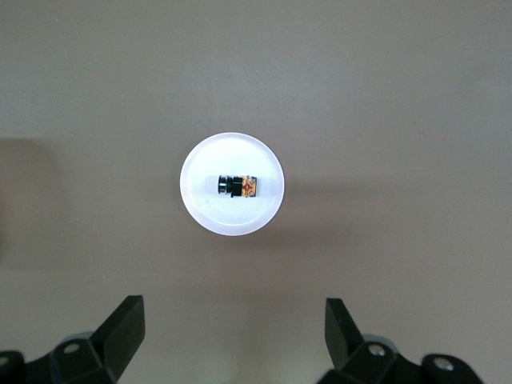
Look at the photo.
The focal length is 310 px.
Would you say the white plate seen at (232, 228) is wider than 11 centimetres? (yes/no)
Yes
Hey, how would you shift the white plate seen at (232, 228) so it ends up where the orange switch seen at (238, 186) is? Use the camera's left/right, up/down and forward/back. I need it in cm. Use signs: + is right and down and forward.
(1.3, -7.6, -3.7)
